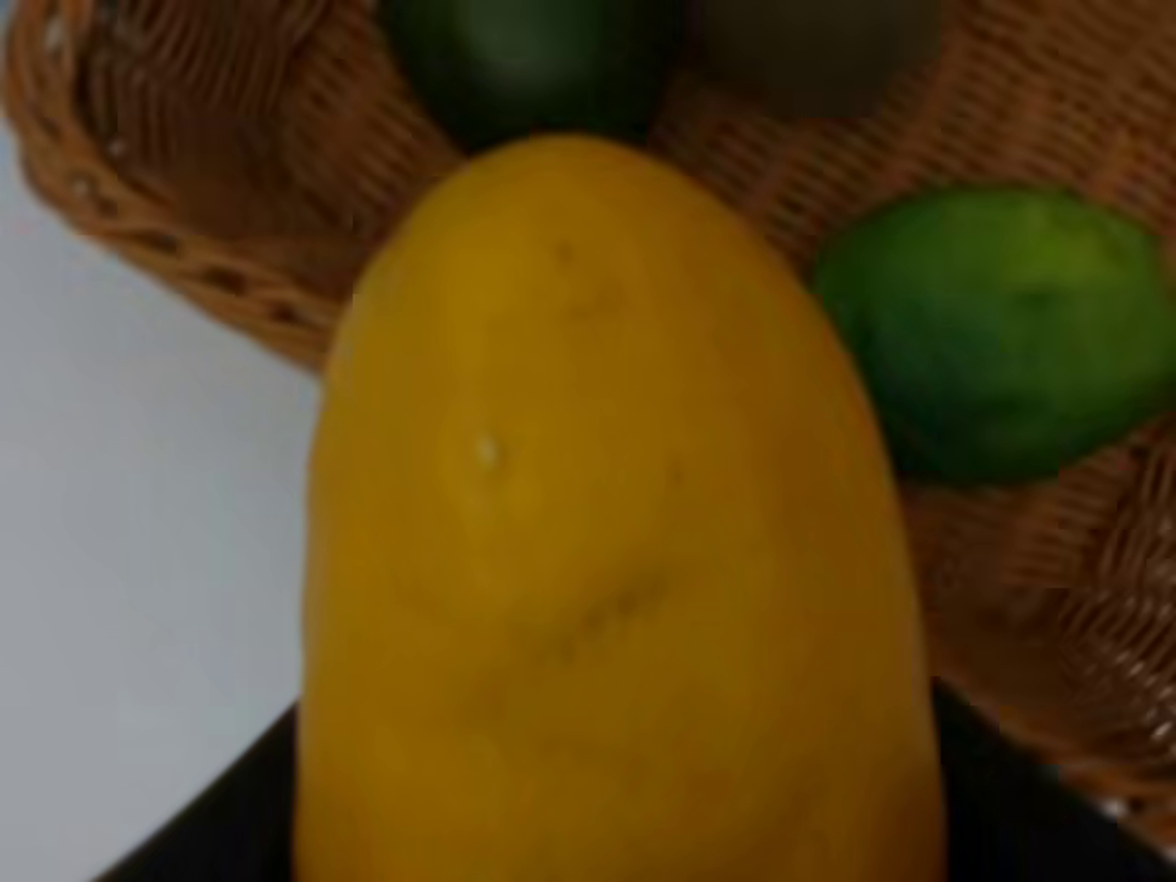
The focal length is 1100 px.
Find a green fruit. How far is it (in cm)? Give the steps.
Position in the image: (1006, 316)
Edges: (951, 192), (1079, 459)
Size in the image = √((1079 − 951)² + (459 − 192)²) = 296 px
Actual size ≈ 6.3 cm
Distance from the camera = focal length × actual size ÷ size in the image = 1100 × 6.3 ÷ 296 = 23.4 cm
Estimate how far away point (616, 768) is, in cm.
7.1
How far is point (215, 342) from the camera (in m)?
0.28
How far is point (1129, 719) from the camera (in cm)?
23.4
